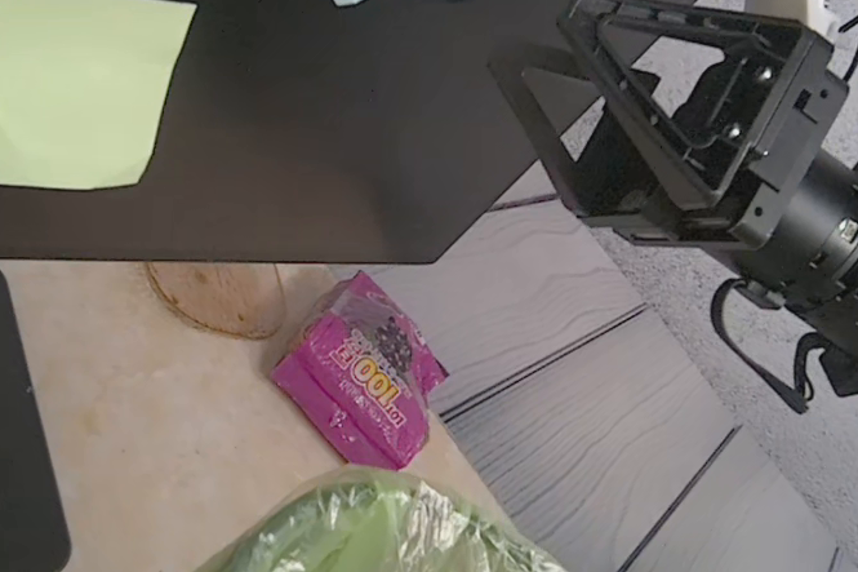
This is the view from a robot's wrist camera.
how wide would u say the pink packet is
134 mm wide.

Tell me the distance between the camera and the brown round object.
It's 693 mm away.

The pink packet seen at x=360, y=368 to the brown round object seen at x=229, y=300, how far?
Just about 116 mm.

